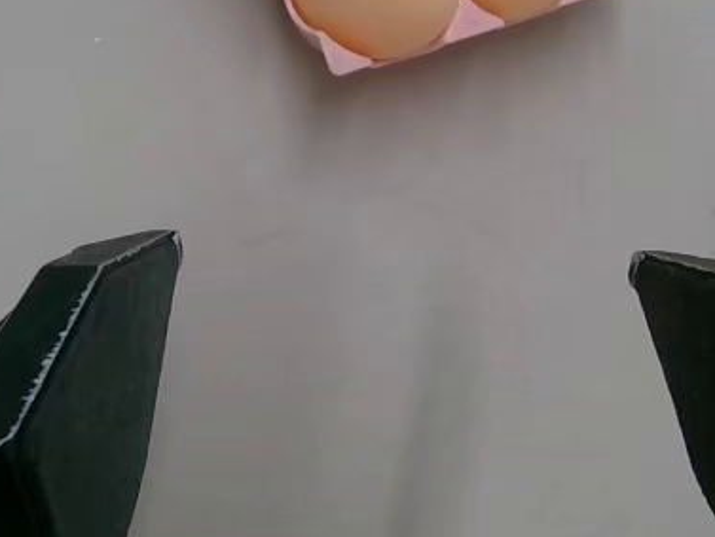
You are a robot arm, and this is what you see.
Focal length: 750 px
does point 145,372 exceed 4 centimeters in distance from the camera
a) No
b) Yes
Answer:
b
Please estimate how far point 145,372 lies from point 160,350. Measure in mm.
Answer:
9 millimeters
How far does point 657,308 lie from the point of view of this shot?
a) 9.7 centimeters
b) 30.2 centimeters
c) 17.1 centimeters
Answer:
a
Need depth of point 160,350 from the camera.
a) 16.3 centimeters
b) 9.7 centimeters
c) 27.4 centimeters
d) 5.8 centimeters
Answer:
b
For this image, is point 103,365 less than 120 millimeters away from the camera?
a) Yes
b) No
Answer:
a
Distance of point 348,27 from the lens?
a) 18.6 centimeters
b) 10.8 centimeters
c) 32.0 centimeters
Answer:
a
